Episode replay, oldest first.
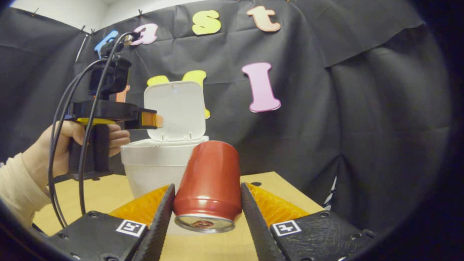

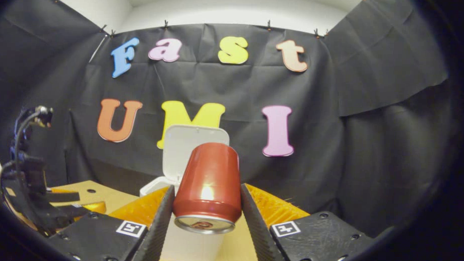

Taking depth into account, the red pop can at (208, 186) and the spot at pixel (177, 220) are 0.040 meters apart.
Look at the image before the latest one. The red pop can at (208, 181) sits 0.124 meters from the camera.
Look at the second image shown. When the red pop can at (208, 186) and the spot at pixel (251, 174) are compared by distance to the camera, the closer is the red pop can at (208, 186).
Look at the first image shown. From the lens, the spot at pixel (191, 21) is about 0.811 meters away.
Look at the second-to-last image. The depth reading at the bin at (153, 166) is 0.285 meters.
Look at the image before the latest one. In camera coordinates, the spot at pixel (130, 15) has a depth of 0.826 meters.
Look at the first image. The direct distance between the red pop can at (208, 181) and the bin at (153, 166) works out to 0.213 meters.
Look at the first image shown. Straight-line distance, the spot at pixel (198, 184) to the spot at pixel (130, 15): 1.574 meters.
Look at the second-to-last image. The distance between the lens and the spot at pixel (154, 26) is 0.811 meters.
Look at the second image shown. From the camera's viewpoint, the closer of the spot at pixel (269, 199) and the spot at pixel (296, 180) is the spot at pixel (269, 199).
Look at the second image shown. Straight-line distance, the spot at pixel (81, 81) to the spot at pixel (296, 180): 1.563 meters.
